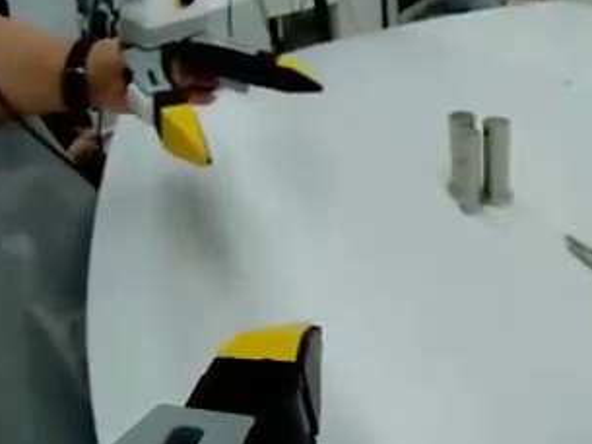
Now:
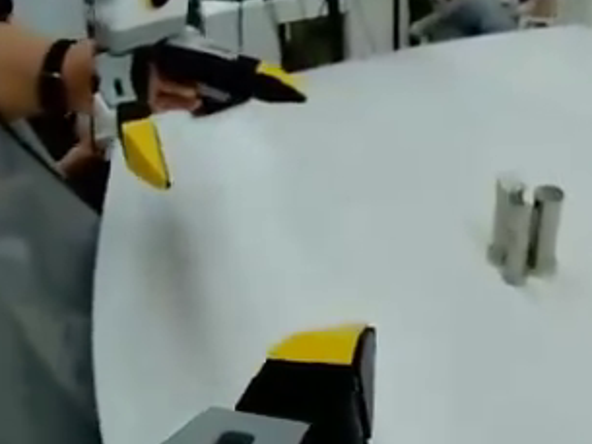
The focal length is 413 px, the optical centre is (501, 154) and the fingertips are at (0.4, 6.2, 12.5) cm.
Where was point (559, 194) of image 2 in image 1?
[507, 121]
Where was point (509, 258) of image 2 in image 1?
[465, 189]
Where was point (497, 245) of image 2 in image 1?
[455, 179]
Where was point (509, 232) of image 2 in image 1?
[464, 163]
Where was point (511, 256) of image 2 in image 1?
[467, 187]
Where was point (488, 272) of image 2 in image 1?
[450, 206]
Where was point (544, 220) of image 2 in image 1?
[494, 147]
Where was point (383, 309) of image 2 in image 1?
[355, 264]
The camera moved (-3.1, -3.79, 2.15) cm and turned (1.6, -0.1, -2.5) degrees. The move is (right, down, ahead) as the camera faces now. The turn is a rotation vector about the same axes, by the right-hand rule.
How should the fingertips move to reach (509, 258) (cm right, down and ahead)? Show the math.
Match in image 1: (465, 189)
Lens distortion: small
Without the rotation = (465, 189) rotated by (-1.6, 0.1, 2.5) degrees = (464, 199)
Disparity in y = 199 - 258 = -59 px
Pixels from centre = 199 - 154 = 45 px
Depth = (focal length · move down - pixels from centre · move ahead) / disparity = (413 · (-3.79) - 45 · 2.15) / (-59) = (-1565.27 - 96.75) / (-59) = -1662.02 / (-59) = 28.2 cm
Right of the camera ≈ 0.6 cm
Down from the camera ≈ 7.3 cm
From the fingertips = (right, down, depth) - fingertips = (0.6, 7.3, 28.2) - (0.4, 6.2, 12.5) = (0.2, 1.1, 15.7) cm
Between the fingers? no
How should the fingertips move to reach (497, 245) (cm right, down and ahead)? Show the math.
Match in image 1: (455, 179)
Lens distortion: small
Without the rotation = (455, 179) rotated by (-1.6, 0.1, 2.5) degrees = (454, 189)
Disparity in y = 189 - 245 = -56 px
Pixels from centre = 189 - 154 = 35 px
Depth = (focal length · move down - pixels from centre · move ahead) / disparity = (413 · (-3.79) - 35 · 2.15) / (-56) = (-1565.27 - 75.25) / (-56) = -1640.52 / (-56) = 29.3 cm
Right of the camera = (x - centre x) · depth / focal length = (497 - 501) · 29.3 / 413 = -0.3 cm
Down from the camera = (y - centre y) · depth / focal length = (245 - 154) · 29.3 / 413 = 6.5 cm
From the fingertips = (right, down, depth) - fingertips = (-0.3, 6.5, 29.3) - (0.4, 6.2, 12.5) = (-0.7, 0.3, 16.8) cm
Between the fingers? no
